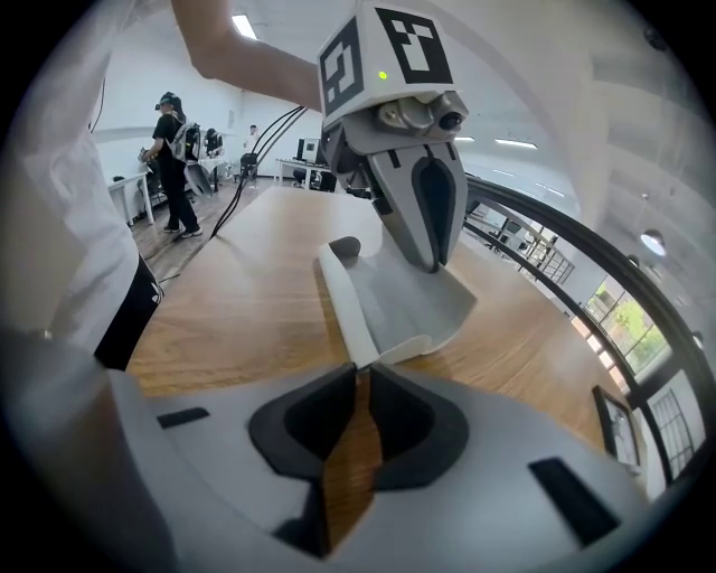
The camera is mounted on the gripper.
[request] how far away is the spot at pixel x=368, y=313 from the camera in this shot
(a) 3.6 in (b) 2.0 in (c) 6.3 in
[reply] (c) 6.3 in
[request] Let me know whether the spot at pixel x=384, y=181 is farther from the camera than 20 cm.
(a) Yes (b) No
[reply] (b) No
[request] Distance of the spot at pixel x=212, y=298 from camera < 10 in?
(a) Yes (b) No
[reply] (a) Yes
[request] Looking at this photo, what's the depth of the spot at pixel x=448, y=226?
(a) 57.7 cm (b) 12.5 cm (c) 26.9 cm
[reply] (b) 12.5 cm
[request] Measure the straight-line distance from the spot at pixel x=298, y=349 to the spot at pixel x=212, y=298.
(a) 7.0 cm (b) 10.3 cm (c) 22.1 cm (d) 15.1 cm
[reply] (b) 10.3 cm
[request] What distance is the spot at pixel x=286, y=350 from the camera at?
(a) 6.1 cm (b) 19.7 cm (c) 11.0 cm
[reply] (c) 11.0 cm
